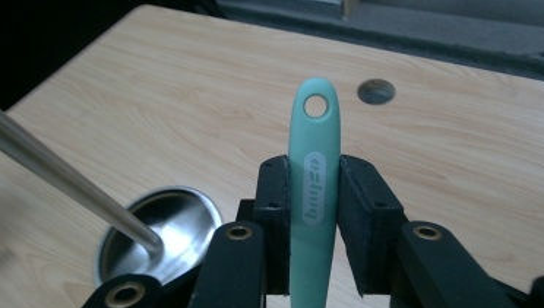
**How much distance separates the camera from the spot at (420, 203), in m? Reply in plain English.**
The distance from the camera to the spot at (420, 203) is 0.317 m.

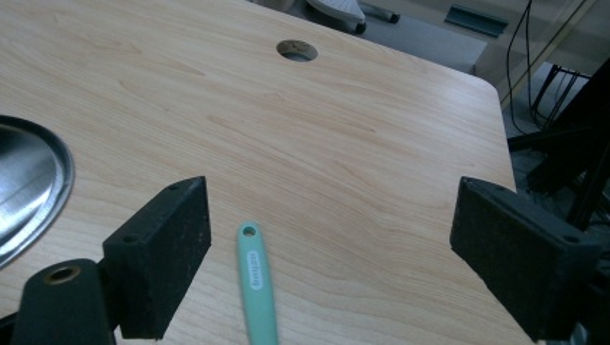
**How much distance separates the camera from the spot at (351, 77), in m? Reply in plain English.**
The distance from the camera to the spot at (351, 77) is 0.355 m.

